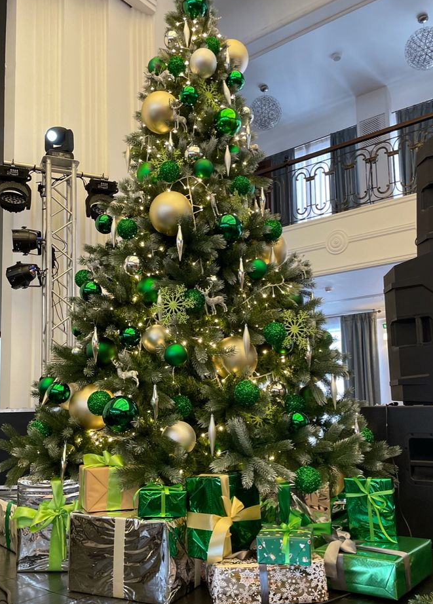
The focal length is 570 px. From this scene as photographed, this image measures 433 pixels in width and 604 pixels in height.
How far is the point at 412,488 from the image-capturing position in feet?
7.70

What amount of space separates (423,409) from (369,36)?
6271 mm

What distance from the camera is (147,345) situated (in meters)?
2.13

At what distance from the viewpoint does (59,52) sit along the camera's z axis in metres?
4.41

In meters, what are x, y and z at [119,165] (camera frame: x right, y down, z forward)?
(-0.77, -1.08, 4.50)

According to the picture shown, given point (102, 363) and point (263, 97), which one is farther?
point (263, 97)

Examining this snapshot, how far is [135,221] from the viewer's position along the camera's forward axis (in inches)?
94.2

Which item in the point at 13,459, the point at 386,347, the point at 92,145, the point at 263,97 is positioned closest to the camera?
the point at 13,459

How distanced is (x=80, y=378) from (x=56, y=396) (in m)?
0.13

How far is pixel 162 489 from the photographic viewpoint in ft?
5.73

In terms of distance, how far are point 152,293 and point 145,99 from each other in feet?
3.06

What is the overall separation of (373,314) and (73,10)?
301 inches

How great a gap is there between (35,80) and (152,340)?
3.08 metres

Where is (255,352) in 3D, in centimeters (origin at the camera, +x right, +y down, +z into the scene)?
(15, 20, 221)

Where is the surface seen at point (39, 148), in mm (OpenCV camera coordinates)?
(-1320, -1146, 4235)

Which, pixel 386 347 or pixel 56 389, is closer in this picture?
pixel 56 389

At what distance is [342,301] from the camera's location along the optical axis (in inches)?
356

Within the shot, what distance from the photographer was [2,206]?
3.77 metres

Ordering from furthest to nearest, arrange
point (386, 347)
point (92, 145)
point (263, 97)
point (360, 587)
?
point (386, 347) > point (263, 97) > point (92, 145) > point (360, 587)

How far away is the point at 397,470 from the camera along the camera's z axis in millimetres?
2402

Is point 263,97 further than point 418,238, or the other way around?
point 263,97

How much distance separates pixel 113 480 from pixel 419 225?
1.41 m

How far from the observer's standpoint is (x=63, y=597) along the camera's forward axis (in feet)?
5.68
